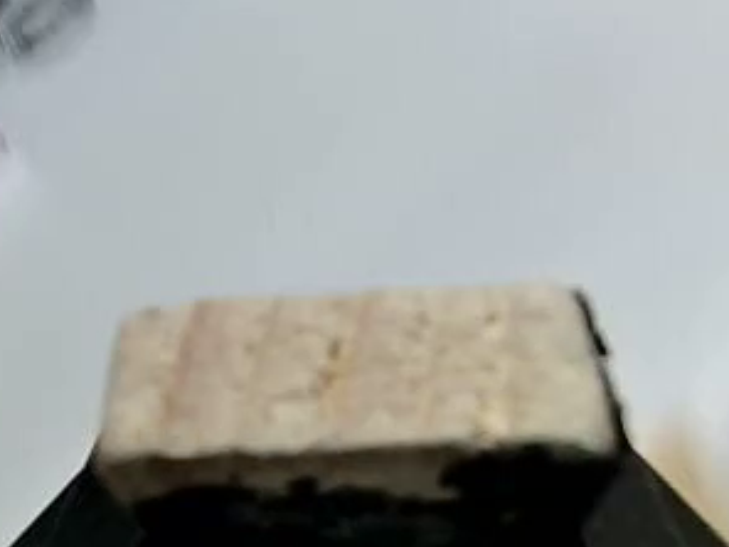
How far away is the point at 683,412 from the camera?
199mm

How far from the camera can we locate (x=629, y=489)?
0.067 meters

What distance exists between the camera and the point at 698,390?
0.201m

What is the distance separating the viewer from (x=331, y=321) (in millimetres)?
57

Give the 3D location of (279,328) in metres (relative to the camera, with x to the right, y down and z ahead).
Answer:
(-0.007, 0.004, 0.057)

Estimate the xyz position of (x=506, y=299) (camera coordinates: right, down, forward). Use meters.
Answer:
(0.011, 0.002, 0.058)

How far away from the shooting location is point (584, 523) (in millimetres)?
64

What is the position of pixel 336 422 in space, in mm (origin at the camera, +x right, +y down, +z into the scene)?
(-2, 11, 53)

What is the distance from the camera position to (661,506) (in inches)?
2.60

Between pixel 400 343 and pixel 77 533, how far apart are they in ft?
0.108

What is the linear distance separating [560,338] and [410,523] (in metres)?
0.019

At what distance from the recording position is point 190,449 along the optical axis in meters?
0.052

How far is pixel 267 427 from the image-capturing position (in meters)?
0.053

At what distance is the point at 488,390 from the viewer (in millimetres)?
54
